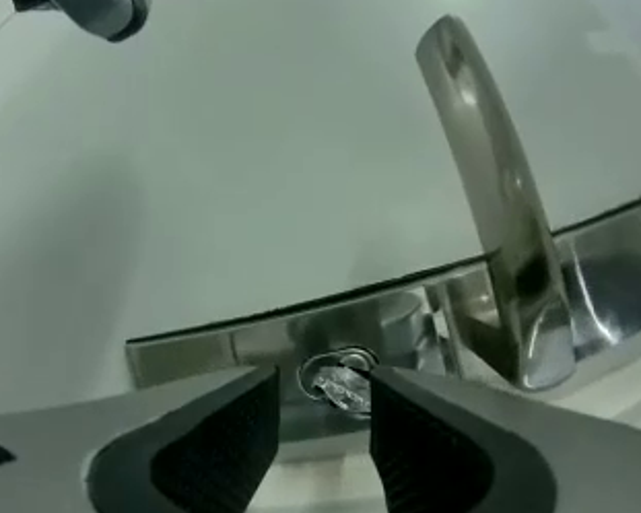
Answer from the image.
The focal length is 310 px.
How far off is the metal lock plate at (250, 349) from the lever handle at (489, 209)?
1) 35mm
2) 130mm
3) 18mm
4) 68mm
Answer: 2
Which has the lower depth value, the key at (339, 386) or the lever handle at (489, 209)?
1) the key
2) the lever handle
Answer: 2
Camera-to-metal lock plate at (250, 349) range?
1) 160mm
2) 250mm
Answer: 1
